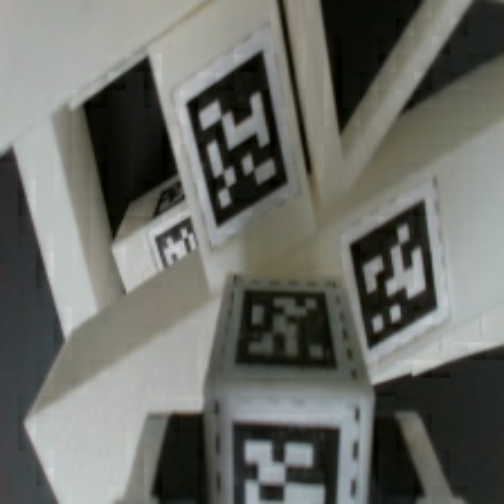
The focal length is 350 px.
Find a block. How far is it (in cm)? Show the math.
Location: (289, 399)
Edge pixels: (205, 390), (370, 390)
Size in pixels = 370 - 205 = 165 px
Actual size ≈ 3.0 cm
Depth = focal length * actual size / size in pixels = 350 * 3.0 / 165 = 6.4 cm
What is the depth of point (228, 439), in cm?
6.6
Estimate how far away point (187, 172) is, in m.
0.10
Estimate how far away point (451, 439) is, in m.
0.22
